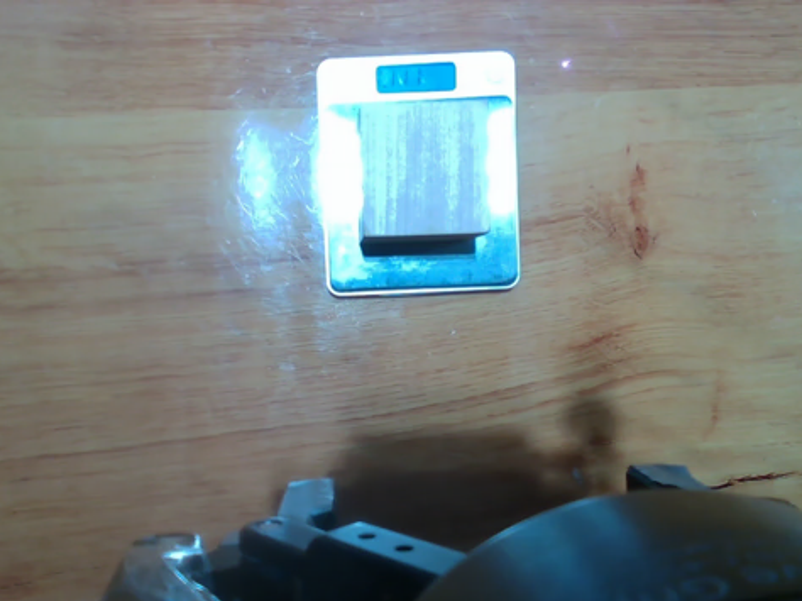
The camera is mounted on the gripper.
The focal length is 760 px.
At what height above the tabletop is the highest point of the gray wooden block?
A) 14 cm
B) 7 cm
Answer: B)
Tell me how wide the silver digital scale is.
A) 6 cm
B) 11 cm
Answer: B)
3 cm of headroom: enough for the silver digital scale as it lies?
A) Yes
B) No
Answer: B)
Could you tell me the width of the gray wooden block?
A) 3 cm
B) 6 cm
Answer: B)
